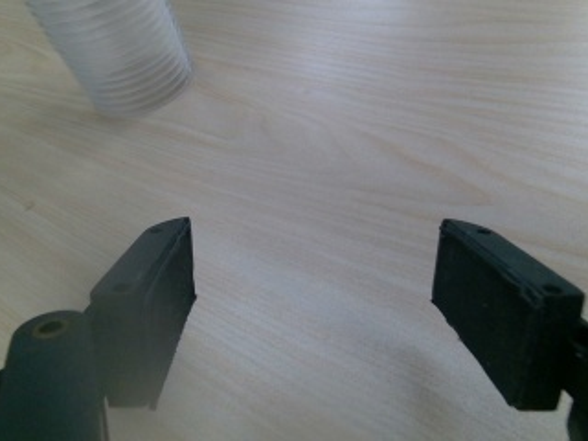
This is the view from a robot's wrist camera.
**Question:** Would you say the surface at x=260, y=366 lies more than 7 cm from where the camera is? Answer yes or no.
**Answer:** Yes

**Question:** Which has the lower depth value, the surface at x=443, y=76 or the surface at x=520, y=294?
**Answer:** The surface at x=520, y=294

**Question:** Which is more close to camera, the surface at x=587, y=355 or the surface at x=572, y=103?
**Answer:** The surface at x=587, y=355

**Question:** Between the surface at x=129, y=199 and the surface at x=105, y=337, which is nearer the lens?
**Answer:** The surface at x=105, y=337

